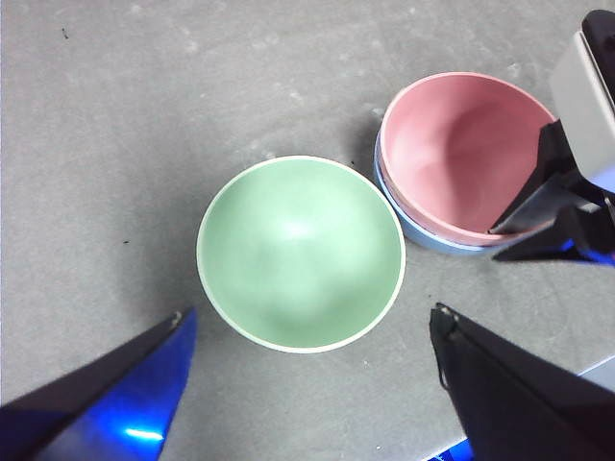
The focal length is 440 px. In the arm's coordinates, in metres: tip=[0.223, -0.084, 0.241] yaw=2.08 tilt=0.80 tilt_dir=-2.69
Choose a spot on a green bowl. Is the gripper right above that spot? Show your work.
Green bowl: at (299, 255)
Going straight down, the gripper lands at: (297, 392)
Gap right in the picture ≈ -0.001 m
Gap up in the picture ≈ 0.116 m
Picture right, in the arm's axes = (cos(yaw), sin(yaw)) = (cos(2.08), sin(2.08)) = (-0.487, 0.873)
Picture up, in the arm's axes = (-sin(yaw), cos(yaw)) = (-0.873, -0.487)
Move = gap right · picture right + gap up · picture up = -0.001 · (-0.487, 0.873) + 0.116 · (-0.873, -0.487) = (-0.101, -0.057) m
Goal = tip + move = (0.223, -0.084) + (-0.101, -0.057) = (0.122, -0.141) m
Length of the move = √((-0.101)² + (-0.057)²) = 0.116 m
Lined up (within 0.02 m)? 0.116 ≥ 0.02, so no
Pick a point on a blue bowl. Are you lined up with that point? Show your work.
Blue bowl: at (423, 235)
Going straight down, the gripper lands at: (297, 392)
Gap right in the picture ≈ 0.096 m
Gap up in the picture ≈ 0.110 m
Picture right, in the arm's axes = (cos(yaw), sin(yaw)) = (cos(2.08), sin(2.08)) = (-0.487, 0.873)
Picture up, in the arm's axes = (-sin(yaw), cos(yaw)) = (-0.873, -0.487)
Move = gap right · picture right + gap up · picture up = 0.096 · (-0.487, 0.873) + 0.110 · (-0.873, -0.487) = (-0.143, 0.030) m
Goal = tip + move = (0.223, -0.084) + (-0.143, 0.030) = (0.080, -0.054) m
Length of the move = √((-0.143)² + 0.030²) = 0.146 m
Lined up (within 0.02 m)? 0.146 ≥ 0.02, so no
